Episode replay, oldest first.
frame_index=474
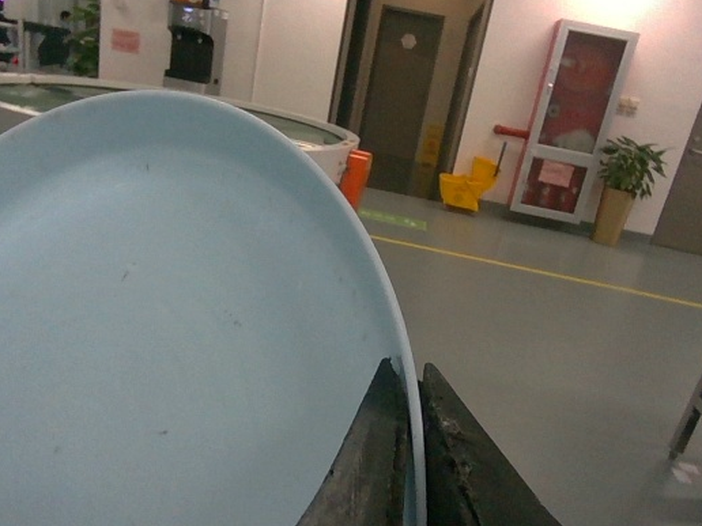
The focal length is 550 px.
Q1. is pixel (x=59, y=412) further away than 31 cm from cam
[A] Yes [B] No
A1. B

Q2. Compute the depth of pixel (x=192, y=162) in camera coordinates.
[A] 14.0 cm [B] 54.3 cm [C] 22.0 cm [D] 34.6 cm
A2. A

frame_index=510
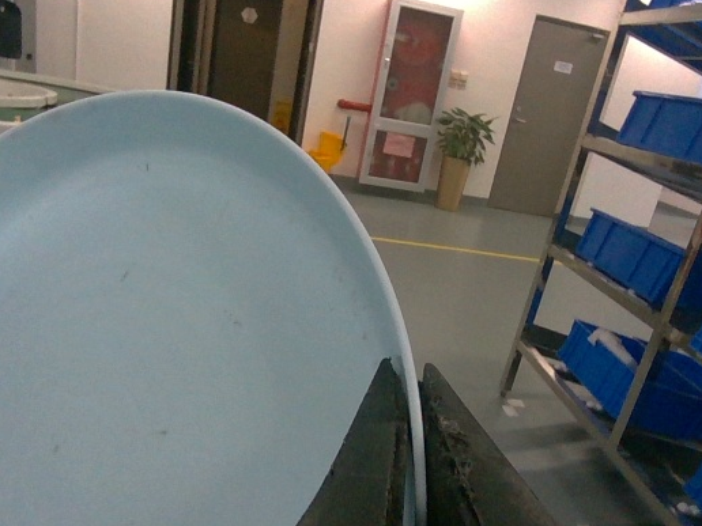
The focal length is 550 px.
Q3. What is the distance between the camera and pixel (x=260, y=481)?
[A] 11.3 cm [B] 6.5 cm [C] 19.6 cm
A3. A

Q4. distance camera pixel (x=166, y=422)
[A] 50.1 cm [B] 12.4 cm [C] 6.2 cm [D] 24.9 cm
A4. B

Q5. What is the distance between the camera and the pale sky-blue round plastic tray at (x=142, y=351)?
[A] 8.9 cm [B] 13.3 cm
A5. B

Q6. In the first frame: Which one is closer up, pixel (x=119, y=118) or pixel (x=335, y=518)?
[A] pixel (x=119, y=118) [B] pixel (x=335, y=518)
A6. B

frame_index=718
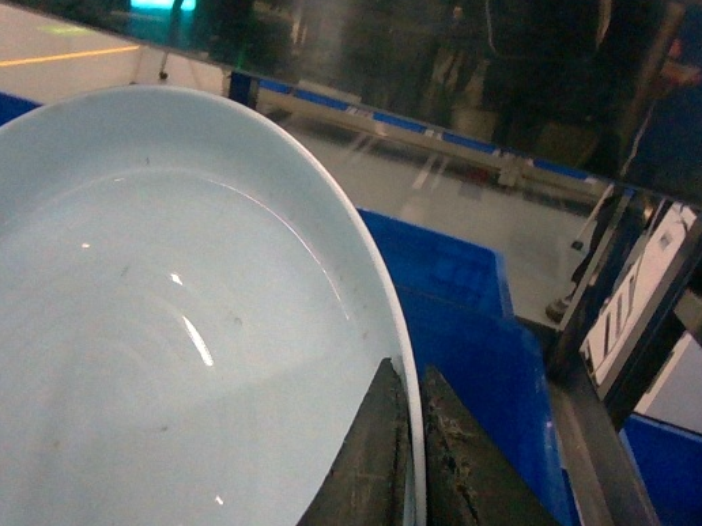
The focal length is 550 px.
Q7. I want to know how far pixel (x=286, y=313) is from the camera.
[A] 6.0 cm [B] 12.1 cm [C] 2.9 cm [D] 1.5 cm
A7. B

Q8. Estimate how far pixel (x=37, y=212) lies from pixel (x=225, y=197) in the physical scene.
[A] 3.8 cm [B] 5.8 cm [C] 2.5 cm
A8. B

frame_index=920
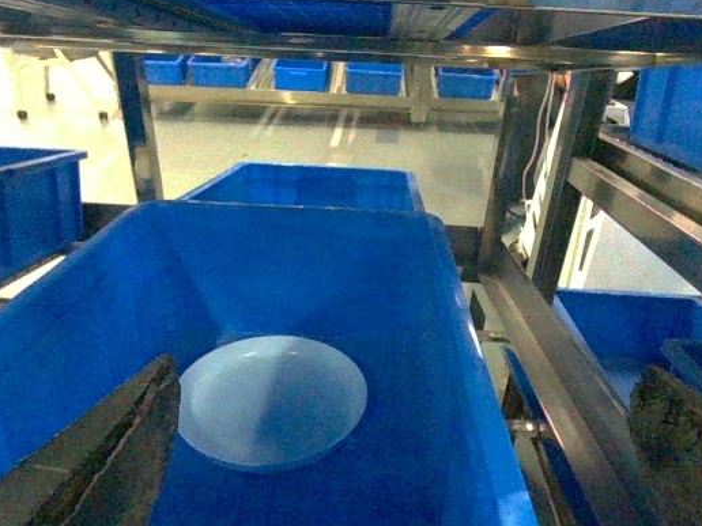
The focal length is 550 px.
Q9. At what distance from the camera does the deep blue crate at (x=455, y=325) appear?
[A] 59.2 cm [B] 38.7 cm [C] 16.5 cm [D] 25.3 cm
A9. B

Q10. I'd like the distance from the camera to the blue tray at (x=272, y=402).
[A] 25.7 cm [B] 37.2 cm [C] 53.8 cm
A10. C

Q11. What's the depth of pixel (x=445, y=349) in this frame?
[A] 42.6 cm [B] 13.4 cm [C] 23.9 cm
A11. A

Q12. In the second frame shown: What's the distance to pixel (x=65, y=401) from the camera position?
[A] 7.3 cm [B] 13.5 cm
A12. B

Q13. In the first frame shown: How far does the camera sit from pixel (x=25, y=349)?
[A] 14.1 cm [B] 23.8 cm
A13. A

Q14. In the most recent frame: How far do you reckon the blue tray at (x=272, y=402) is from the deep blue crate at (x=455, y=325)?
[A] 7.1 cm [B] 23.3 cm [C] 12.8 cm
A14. B

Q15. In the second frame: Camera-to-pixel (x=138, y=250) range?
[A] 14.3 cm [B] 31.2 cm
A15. A

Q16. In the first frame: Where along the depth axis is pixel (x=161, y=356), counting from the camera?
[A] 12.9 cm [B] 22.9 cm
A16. A

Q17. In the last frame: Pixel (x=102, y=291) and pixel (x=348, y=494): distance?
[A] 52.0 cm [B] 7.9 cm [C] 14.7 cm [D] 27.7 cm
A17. D

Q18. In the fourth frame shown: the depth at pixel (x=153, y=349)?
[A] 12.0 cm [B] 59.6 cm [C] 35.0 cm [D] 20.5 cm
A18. B

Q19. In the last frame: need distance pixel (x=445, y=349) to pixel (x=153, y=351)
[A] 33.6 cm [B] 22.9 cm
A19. A

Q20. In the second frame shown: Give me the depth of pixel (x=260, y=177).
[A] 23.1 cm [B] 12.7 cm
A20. B

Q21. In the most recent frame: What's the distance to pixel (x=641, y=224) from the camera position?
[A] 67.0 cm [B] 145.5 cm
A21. A

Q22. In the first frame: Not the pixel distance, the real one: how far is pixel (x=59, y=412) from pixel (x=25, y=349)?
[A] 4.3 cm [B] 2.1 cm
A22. B

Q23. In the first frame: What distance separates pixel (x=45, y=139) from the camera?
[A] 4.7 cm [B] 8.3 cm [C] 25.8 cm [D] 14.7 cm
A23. D

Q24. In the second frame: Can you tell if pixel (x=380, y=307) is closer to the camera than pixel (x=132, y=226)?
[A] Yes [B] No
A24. A

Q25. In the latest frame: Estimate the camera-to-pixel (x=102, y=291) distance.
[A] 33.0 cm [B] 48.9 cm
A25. B

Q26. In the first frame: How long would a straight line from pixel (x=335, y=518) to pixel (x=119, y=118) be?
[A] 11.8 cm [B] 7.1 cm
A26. A

